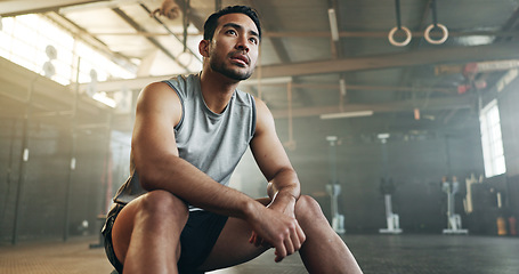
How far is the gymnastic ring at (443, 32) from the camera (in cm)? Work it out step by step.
Edge pixels: (423, 33), (448, 33)
True span ≈ 27.0 cm
Span in pixels = 448 - 423 = 25 px
Focal length ≈ 380 px
Depth = focal length * true span / span in pixels = 380 * 27.0 / 25 = 410.4 cm
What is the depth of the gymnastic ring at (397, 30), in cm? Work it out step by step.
Edge pixels: (387, 36), (412, 36)
True span ≈ 27.0 cm
Span in pixels = 412 - 387 = 25 px
Depth = focal length * true span / span in pixels = 380 * 27.0 / 25 = 410.4 cm
